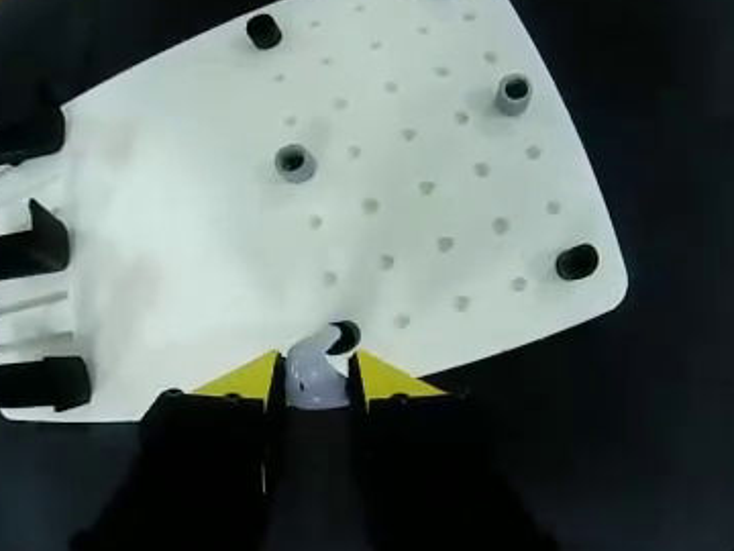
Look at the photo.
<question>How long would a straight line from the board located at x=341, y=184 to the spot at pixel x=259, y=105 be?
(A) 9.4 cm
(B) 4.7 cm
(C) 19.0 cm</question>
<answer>(B) 4.7 cm</answer>
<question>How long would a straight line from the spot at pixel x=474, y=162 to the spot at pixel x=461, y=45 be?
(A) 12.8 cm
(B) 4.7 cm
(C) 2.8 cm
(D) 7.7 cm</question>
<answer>(B) 4.7 cm</answer>
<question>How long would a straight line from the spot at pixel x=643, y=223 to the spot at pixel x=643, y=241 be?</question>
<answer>0.7 cm.</answer>
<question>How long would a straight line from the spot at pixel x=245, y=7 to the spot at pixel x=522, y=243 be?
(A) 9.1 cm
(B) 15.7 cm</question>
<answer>(B) 15.7 cm</answer>
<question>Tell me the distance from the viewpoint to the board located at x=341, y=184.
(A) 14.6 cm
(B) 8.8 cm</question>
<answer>(A) 14.6 cm</answer>
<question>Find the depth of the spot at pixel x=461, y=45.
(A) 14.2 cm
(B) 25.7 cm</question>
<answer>(A) 14.2 cm</answer>
